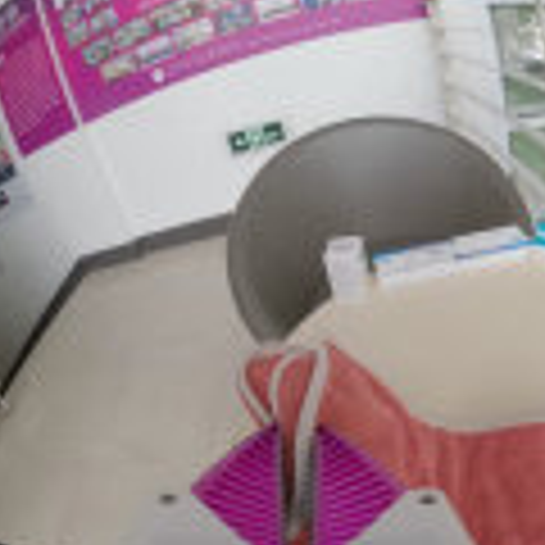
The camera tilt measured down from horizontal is 30°.
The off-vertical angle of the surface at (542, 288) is 90°.
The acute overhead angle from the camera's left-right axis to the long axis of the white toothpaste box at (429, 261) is 5°.
